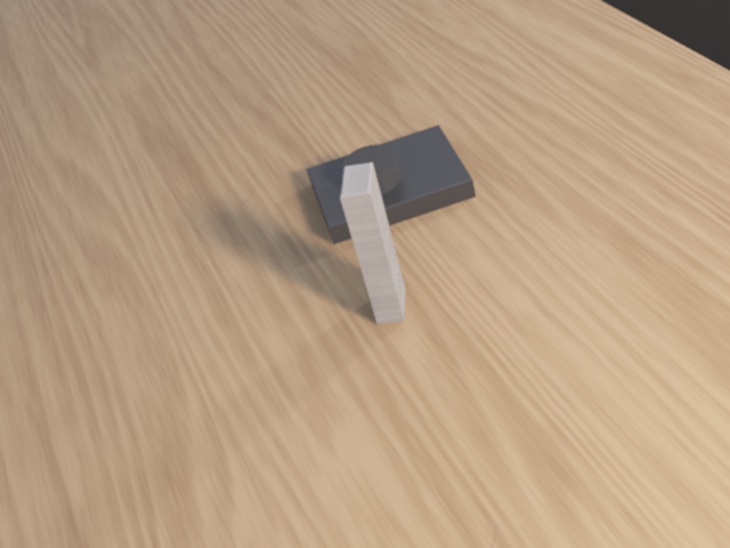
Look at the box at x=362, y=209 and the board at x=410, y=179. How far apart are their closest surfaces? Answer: 0.045 m
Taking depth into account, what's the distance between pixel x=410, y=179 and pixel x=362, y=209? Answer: 0.105 m
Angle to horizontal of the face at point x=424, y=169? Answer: 0 degrees
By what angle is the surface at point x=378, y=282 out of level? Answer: 90 degrees
